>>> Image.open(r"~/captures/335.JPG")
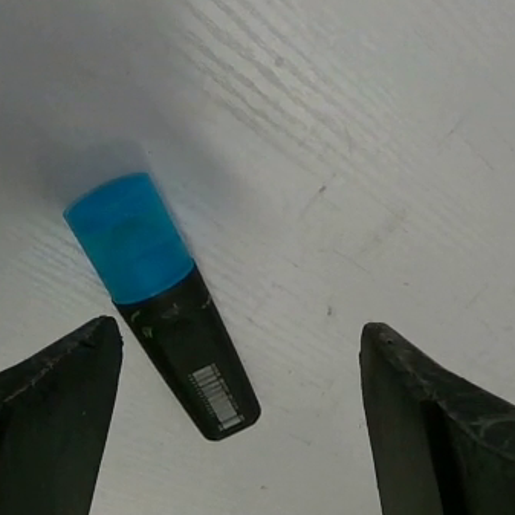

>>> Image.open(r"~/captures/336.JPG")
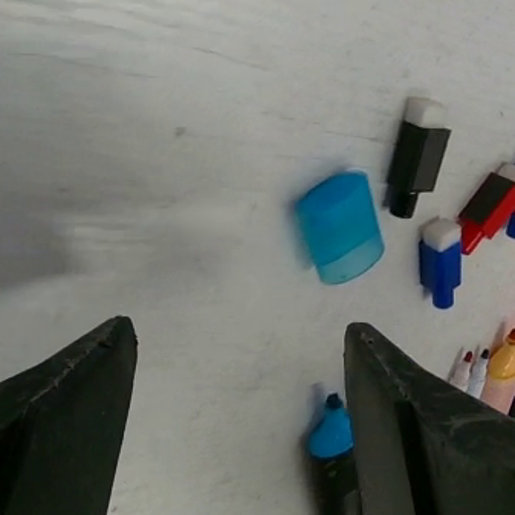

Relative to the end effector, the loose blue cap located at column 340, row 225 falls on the right.
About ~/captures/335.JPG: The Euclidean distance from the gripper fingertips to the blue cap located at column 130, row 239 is 0.043 m.
